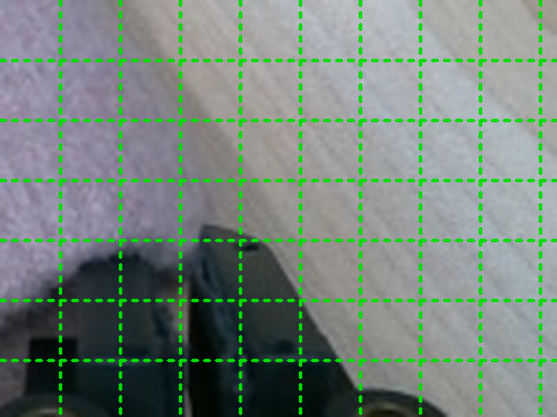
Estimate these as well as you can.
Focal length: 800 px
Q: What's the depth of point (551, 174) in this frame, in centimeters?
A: About 14.5 cm.
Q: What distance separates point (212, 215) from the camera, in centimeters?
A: About 13.5 cm.
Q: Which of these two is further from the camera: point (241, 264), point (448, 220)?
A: Point (448, 220).
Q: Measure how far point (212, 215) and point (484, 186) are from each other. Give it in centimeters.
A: About 4.5 cm.
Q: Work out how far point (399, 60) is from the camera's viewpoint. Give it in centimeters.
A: About 14.5 cm.
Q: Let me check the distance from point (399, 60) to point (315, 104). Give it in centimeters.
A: About 1.7 cm.
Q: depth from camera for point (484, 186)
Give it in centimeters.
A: About 14.3 cm.
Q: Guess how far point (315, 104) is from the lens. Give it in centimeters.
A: About 14.1 cm.
